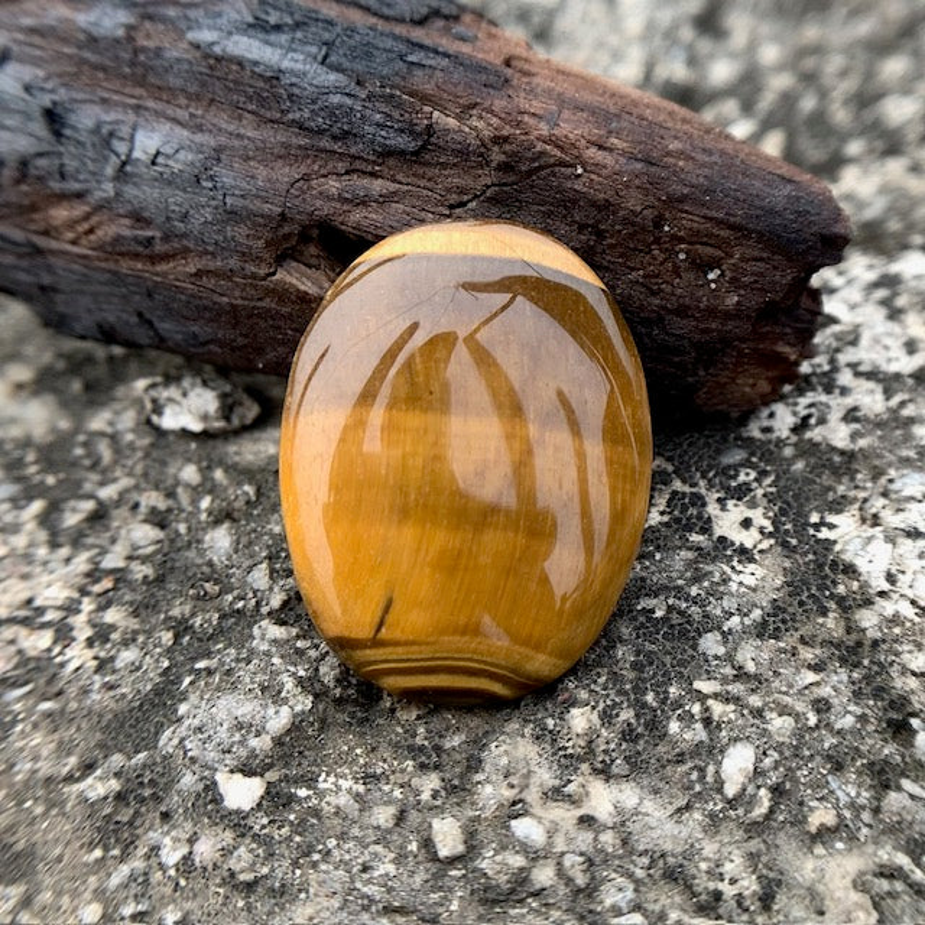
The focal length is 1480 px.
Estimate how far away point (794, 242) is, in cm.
12.6
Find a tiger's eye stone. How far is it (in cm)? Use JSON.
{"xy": [463, 460], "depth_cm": 11.3}
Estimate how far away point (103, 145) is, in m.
0.134
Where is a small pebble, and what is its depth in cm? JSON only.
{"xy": [737, 768], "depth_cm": 11.3}
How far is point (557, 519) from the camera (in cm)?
11.4
